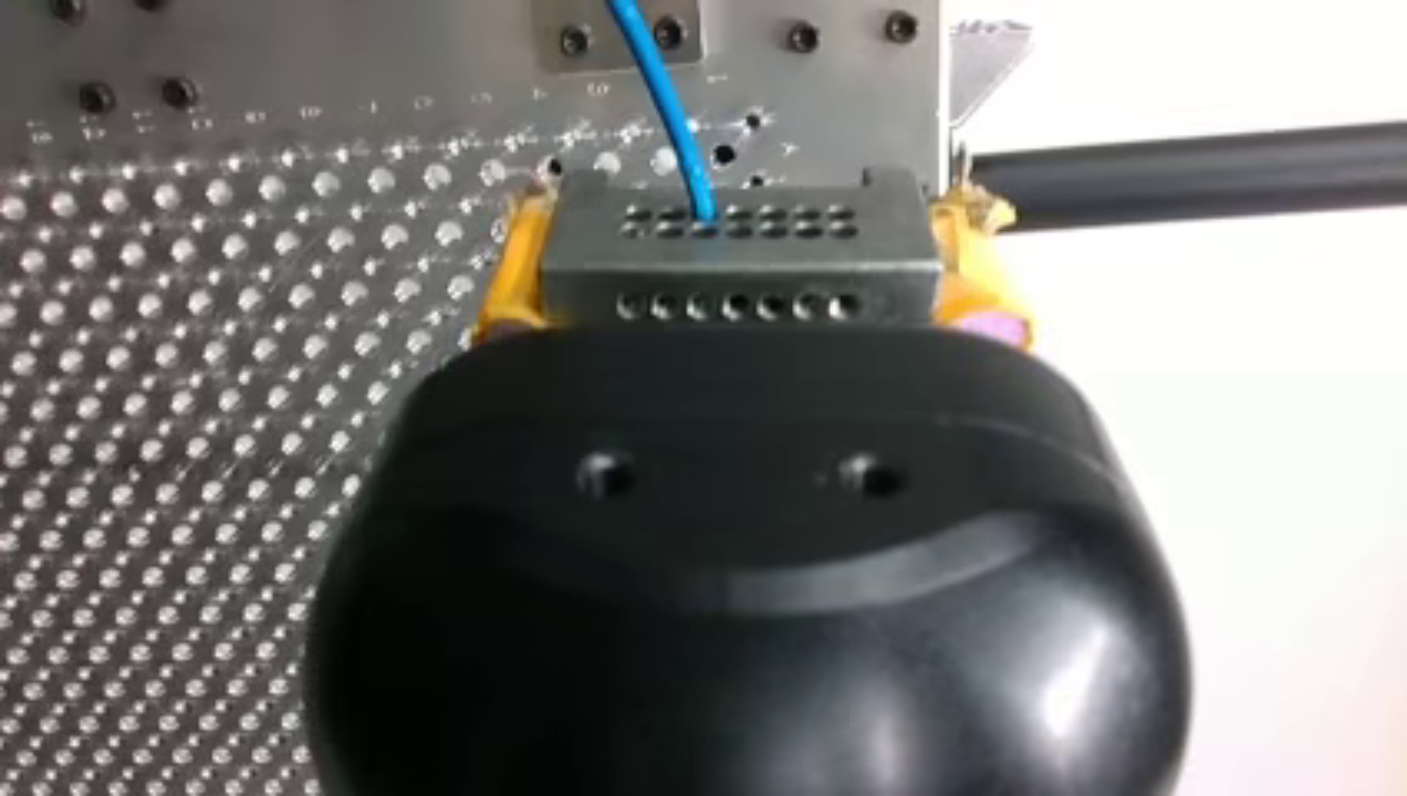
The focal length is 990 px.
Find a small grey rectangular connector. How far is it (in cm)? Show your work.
Pixel: (814, 257)
Edge pixels: (549, 247), (934, 247)
Span in the image = 934 - 549 = 385 px
Physical span ≈ 4.7 cm
Distance = focal length × physical span / span in the image = 990 × 4.7 / 385 = 12.1 cm
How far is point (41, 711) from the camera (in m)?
0.471
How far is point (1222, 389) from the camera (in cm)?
40.4
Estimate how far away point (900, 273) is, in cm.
11.9
